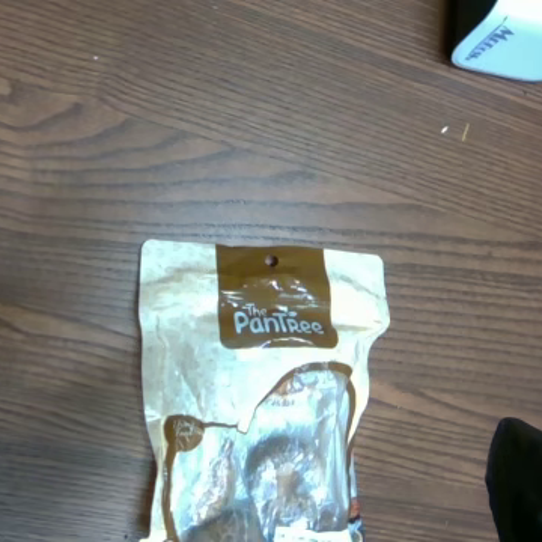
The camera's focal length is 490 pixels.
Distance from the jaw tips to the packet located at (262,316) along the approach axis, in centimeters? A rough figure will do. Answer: 17 cm
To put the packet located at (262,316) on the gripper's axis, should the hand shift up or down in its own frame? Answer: Down
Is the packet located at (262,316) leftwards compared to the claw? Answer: No
